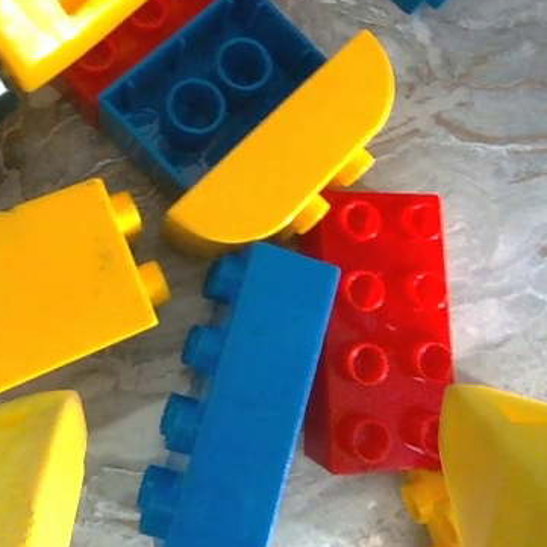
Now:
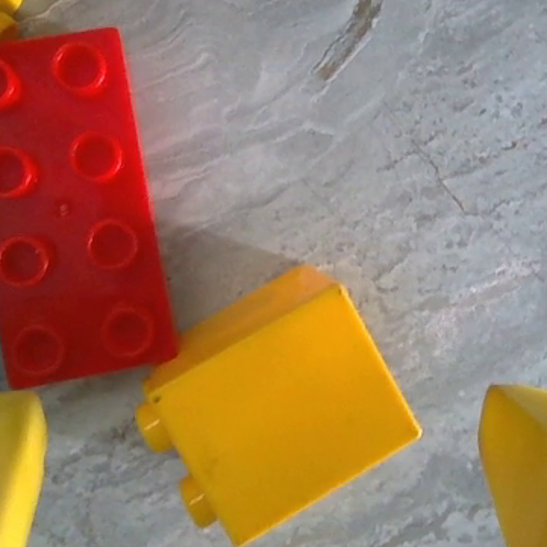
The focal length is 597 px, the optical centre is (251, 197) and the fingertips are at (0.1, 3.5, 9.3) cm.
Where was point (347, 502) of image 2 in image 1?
out of view
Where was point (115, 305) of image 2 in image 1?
[431, 413]
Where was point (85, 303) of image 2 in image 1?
[409, 407]
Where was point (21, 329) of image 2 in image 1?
[362, 421]
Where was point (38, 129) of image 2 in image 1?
[388, 262]
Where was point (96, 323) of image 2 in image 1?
[413, 425]
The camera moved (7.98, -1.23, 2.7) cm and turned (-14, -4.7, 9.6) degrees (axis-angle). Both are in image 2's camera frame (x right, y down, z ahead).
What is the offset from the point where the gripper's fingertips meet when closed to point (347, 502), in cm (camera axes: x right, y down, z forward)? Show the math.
Match in image 1: out of view, so can't triangulate
Estimated depth ≈ 13.6 cm
Right of the camera = (x - centre x) · depth / focal length = (347 - 251) · 13.6 / 597 = 2.2 cm
Down from the camera = (y - centre y) · depth / focal length = (502 - 197) · 13.6 / 597 = 6.9 cm
Offset = (right, down, depth) - fingertips = (2.2, 6.9, 13.6) - (0.1, 3.5, 9.3) = (2.1, 3.4, 4.3) cm
Is that point where the fingertips would close? no
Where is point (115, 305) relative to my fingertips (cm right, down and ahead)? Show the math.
Match in image 1: (431, 413)
Lens distortion: small
Corrected for the turn = (431, 413) rotated by (14, 4.7, -9.6) degrees = (497, 227)
Shift in x = 497 - 115 = 382 px
Pixels from centre = 497 - 251 = 246 px
Depth = (focal length · move right - pixels from centre · move ahead) / shift = (597 · 7.98 - 246 · 2.7) / 382 = (4764.06 - 664.2) / 382 = 4099.86 / 382 = 10.7 cm
Right of the camera = (x - centre x) · depth / focal length = (115 - 251) · 10.7 / 597 = -2.4 cm
Down from the camera = (y - centre y) · depth / focal length = (305 - 197) · 10.7 / 597 = 1.9 cm
Offset = (right, down, depth) - fingertips = (-2.4, 1.9, 10.7) - (0.1, 3.5, 9.3) = (-2.5, -1.6, 1.4) cm
Is that point where the fingertips would close? no
